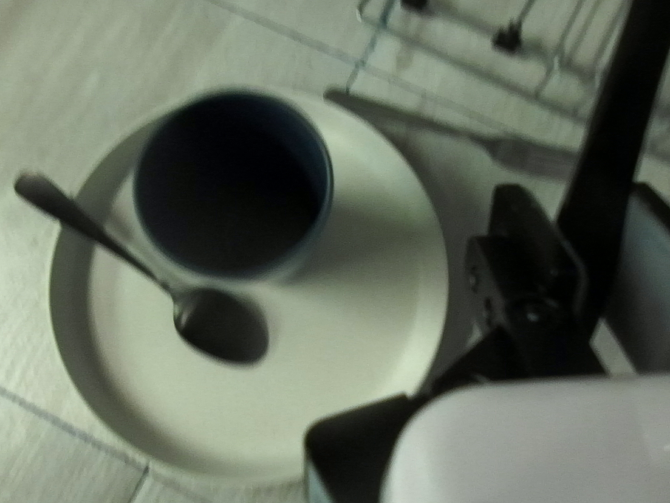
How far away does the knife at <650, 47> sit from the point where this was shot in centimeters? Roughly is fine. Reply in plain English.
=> Seen from the camera, the knife at <650, 47> lies at a depth of 13 centimeters.
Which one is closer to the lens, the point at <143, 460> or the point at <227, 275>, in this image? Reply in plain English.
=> Of the point at <227, 275> and the point at <143, 460>, the one nearer the lens is the point at <227, 275>.
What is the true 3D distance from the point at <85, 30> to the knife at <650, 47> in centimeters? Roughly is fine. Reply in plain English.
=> A string stretched from the point at <85, 30> to the knife at <650, 47> would measure 42 centimeters.
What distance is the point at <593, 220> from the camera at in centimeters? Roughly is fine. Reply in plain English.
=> The image puts the point at <593, 220> at a depth of 15 centimeters.
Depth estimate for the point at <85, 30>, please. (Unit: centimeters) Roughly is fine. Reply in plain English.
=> The point at <85, 30> lies at roughly 46 centimeters from the camera.
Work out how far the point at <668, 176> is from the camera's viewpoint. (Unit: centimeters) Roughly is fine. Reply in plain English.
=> The image puts the point at <668, 176> at a depth of 44 centimeters.
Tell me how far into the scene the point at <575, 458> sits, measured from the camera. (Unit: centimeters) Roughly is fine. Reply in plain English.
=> By my estimate, the point at <575, 458> is 8 centimeters from the camera.
